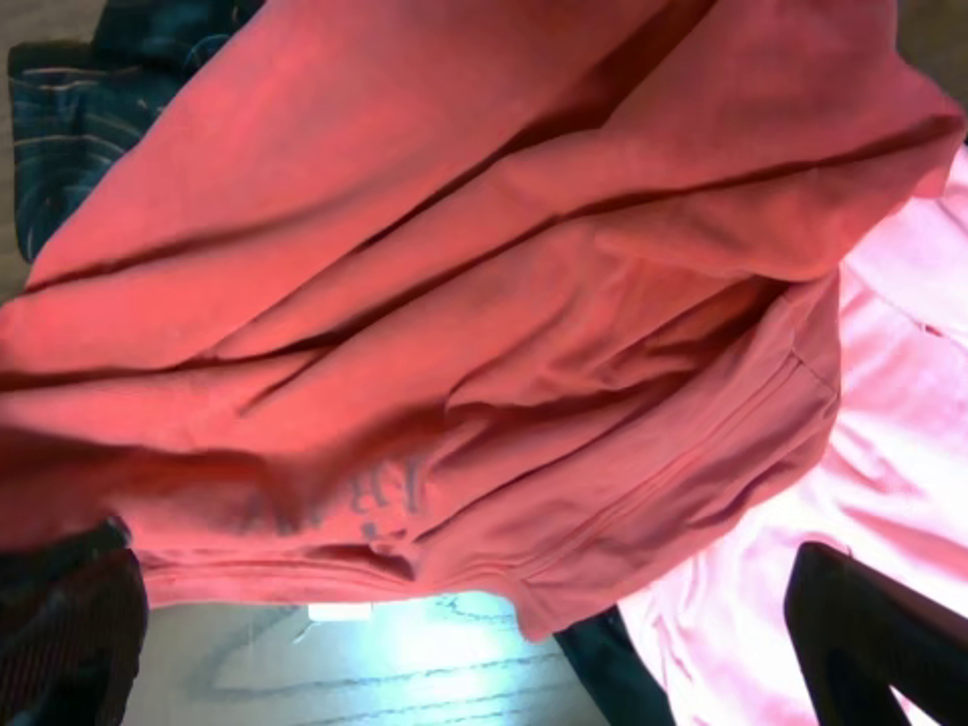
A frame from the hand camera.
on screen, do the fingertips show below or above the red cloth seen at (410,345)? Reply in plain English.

The fingertips appear below the red cloth seen at (410,345) in the photo.

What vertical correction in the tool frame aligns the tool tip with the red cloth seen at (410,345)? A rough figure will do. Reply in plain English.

The gripper should go 0.05 m down.

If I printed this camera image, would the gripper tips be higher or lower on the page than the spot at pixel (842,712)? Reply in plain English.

The gripper tips are higher in the camera image.

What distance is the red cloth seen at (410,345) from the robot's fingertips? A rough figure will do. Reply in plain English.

It measures 0.21 m.

